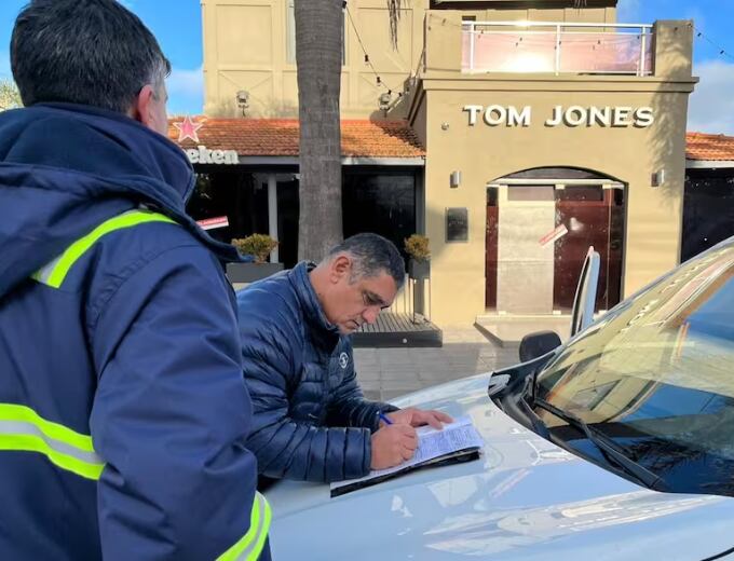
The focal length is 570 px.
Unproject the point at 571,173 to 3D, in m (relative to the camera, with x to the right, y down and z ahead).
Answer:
(3.85, -2.02, 10.77)

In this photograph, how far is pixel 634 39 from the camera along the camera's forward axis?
10617mm

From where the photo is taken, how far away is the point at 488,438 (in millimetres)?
1734

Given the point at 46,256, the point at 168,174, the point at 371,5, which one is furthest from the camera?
the point at 371,5

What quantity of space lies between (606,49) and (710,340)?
10.2 meters

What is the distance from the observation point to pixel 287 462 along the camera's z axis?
1631 mm

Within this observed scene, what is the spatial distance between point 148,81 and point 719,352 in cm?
210

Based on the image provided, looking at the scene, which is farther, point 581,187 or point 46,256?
point 581,187

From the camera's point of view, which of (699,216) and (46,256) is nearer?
(46,256)

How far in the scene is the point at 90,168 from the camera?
884 millimetres

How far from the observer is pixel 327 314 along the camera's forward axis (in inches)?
78.4

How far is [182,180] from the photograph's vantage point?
1032 millimetres

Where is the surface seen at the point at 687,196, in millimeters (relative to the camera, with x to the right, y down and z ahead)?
(6708, -1753, 11992)

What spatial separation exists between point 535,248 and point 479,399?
9.30 meters

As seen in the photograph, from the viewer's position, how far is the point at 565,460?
150cm

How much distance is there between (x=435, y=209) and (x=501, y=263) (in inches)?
65.9

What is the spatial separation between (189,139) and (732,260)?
33.5 feet

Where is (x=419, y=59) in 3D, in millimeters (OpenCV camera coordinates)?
(1252, -5281, 13688)

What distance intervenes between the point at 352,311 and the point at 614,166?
1002cm

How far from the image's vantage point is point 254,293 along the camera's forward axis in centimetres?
196

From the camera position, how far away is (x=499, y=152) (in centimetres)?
1055

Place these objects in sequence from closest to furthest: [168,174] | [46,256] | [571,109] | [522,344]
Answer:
[46,256], [168,174], [522,344], [571,109]

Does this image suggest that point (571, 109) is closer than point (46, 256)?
No
